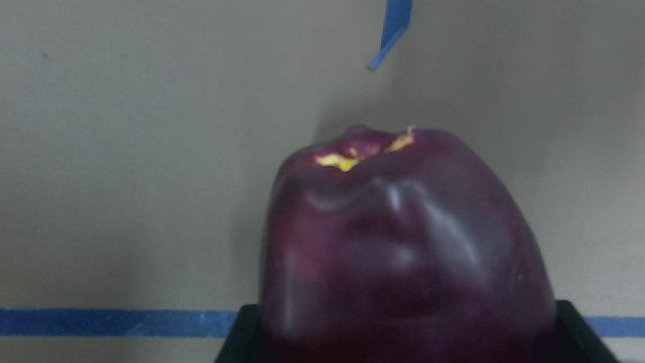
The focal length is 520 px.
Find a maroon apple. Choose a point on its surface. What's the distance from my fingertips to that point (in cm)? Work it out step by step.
Where the fingertips would meet: at (403, 320), depth: about 16.0 cm
Maroon apple: at (406, 291), depth: about 14.4 cm
Forward = object depth - fingertip depth = 14.4 - 16.0 = -1.6 cm
Right of the fingertips: about 0.0 cm
Down from the fingertips: about -1.4 cm
Straight-line distance = sqrt(forward^2 + right^2 + down^2) = sqrt((-1.6)^2 + 0.0^2 + (-1.4)^2) = 2.1 cm
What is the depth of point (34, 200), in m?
0.170
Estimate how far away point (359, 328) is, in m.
0.140
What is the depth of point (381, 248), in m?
0.149
